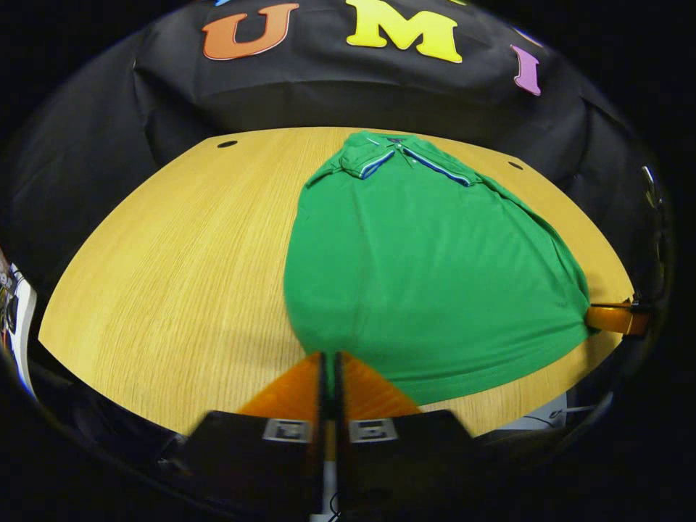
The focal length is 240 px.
Input: depth of pixel 416,412
(Unit: cm) Format: JSON
Output: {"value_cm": 7.8}
Input: Which sits further from the lens, pixel 264,346 or pixel 302,163? Format: JSON
Output: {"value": "pixel 302,163"}
Input: Estimate the distance between the camera and pixel 481,159. (Unit: cm) Format: JSON
Output: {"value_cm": 47.0}
Input: Give an estimate of the distance between pixel 264,346 and pixel 249,212. (Unit: cm) Format: JSON
Output: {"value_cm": 17.8}
Input: I'm wondering how far pixel 416,412 is from pixel 302,163. (Unit: cm) Format: JSON
Output: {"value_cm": 39.3}
